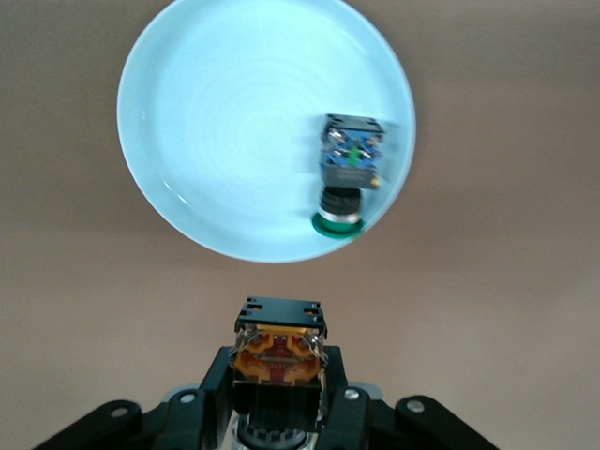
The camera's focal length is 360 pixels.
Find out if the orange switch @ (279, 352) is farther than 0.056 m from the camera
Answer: Yes
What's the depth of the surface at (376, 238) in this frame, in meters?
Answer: 0.295 m
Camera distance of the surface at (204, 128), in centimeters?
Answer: 24.0 cm
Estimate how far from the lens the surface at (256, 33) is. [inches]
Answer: 8.2 in
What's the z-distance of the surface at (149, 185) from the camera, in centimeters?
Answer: 24.8 cm
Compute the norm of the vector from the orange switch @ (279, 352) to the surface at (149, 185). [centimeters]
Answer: 16.9 cm
